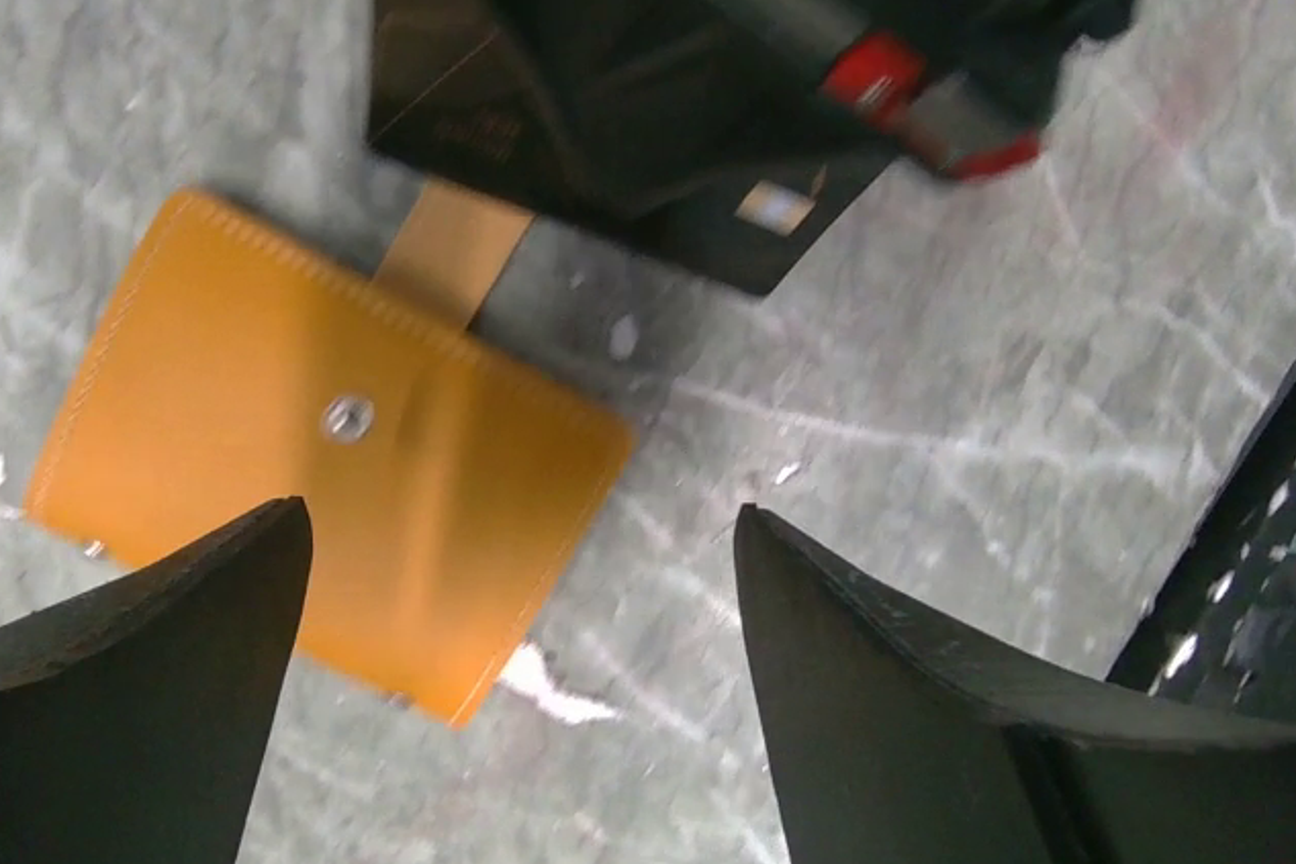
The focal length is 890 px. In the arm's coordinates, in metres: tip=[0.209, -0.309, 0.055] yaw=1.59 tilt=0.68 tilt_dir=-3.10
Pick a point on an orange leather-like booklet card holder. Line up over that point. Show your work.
Orange leather-like booklet card holder: pixel (272, 382)
Going straight down, the gripper lands at: (528, 474)
Error right in the picture: about -0.051 m
Error up in the picture: about 0.018 m
Picture right, in the arm's axes = (cos(yaw), sin(yaw)) = (cos(1.59), sin(1.59)) = (-0.019, 1.000)
Picture up, in the arm's axes = (-sin(yaw), cos(yaw)) = (-1.000, -0.019)
Move = error right * picture right + error up * picture up = -0.051 * (-0.019, 1.000) + 0.018 * (-1.000, -0.019) = (-0.017, -0.051) m
Target = tip + move = (0.209, -0.309) + (-0.017, -0.051) = (0.192, -0.360) m
Length of the move = sqrt((-0.017)^2 + (-0.051)^2) = 0.054 m
Lined up before moving (within 0.02 m)? 0.054 >= 0.02, so no
